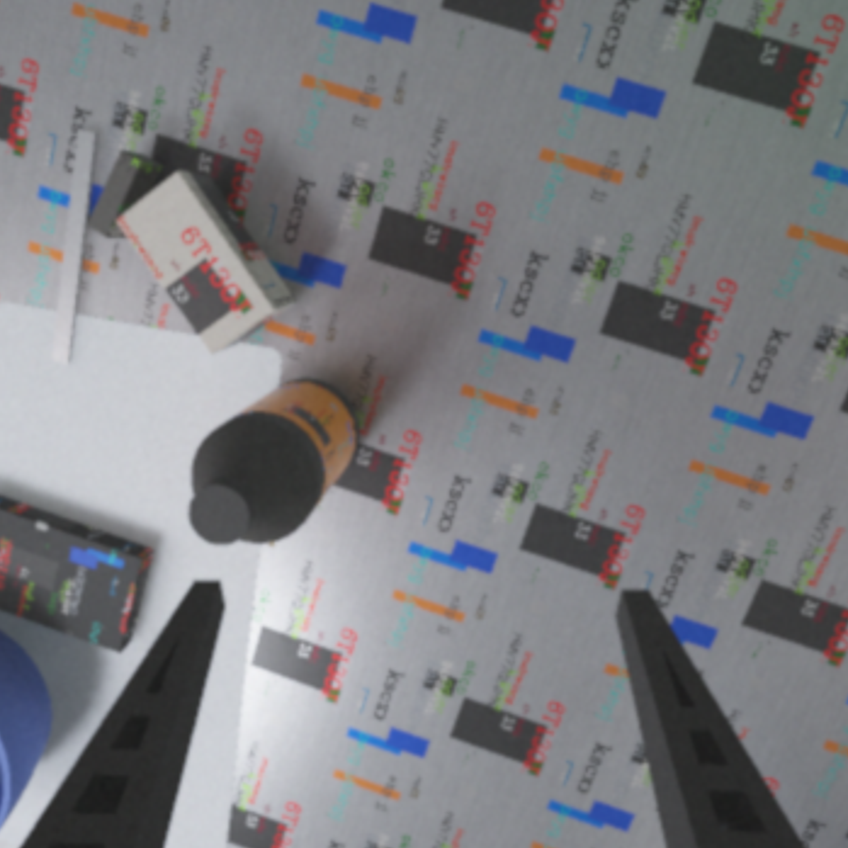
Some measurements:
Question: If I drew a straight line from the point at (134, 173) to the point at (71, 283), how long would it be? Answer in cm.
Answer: 9.6 cm

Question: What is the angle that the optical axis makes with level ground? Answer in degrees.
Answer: 75°

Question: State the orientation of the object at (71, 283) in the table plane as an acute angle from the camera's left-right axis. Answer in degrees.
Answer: 77°

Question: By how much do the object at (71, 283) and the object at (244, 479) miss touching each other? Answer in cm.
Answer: 13.7 cm

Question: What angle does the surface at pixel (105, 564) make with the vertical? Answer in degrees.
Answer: 90°

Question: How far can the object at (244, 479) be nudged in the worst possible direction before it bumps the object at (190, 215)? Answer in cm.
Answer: 3.8 cm

